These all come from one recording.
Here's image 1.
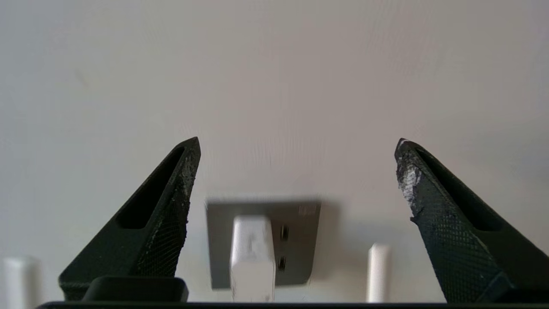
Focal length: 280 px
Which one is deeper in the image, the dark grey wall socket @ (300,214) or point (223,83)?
The dark grey wall socket @ (300,214) lies farther out.

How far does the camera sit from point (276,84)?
19.8 centimeters, roughly.

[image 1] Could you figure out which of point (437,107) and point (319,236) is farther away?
Point (319,236) is further away.

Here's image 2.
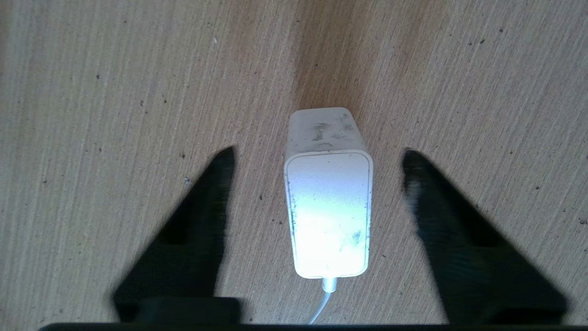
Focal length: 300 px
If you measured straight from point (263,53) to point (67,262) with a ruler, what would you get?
About 16.0 centimeters, straight-line.

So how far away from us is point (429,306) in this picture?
The camera is 16.5 centimeters from point (429,306).

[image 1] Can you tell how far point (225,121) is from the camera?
I'd say 20.4 centimeters.

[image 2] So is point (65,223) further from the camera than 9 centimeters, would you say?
yes

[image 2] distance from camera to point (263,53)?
Roughly 14.3 centimeters.

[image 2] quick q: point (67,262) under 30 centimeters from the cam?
yes

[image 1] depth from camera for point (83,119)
It's about 19.4 centimeters away.

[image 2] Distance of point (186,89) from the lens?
The depth is 14.8 centimeters.

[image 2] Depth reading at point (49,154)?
About 15.8 centimeters from the camera.

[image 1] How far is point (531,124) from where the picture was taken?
About 22.8 centimeters.

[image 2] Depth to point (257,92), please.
Roughly 14.7 centimeters.

